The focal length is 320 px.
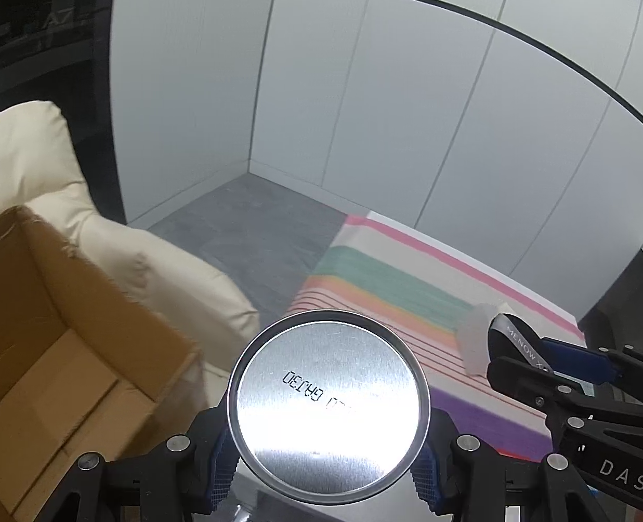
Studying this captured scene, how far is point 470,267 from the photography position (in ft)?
1.908

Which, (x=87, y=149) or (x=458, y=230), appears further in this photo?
(x=458, y=230)

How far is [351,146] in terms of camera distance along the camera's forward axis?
1.278 m

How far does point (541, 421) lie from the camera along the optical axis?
1.133ft

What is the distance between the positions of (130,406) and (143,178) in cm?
96.2

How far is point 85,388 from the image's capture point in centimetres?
29.5

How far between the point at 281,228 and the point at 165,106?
2.215 ft

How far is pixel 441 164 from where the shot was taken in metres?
1.125

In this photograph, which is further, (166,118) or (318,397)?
(166,118)

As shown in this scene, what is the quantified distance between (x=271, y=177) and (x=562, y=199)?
51.58 inches

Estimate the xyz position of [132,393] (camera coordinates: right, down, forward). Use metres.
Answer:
(-0.230, 0.153, 0.312)

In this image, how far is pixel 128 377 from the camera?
1.014 feet

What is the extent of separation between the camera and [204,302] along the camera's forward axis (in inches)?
13.08

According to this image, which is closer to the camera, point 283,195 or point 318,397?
point 318,397

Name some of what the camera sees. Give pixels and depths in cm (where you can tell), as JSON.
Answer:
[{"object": "cardboard box", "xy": [5, 345]}, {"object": "can", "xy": [328, 407], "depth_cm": 7.9}]

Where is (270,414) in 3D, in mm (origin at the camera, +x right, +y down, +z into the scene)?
(-14, 41, 78)

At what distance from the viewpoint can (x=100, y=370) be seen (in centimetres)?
31.9

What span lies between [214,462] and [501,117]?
3.976ft
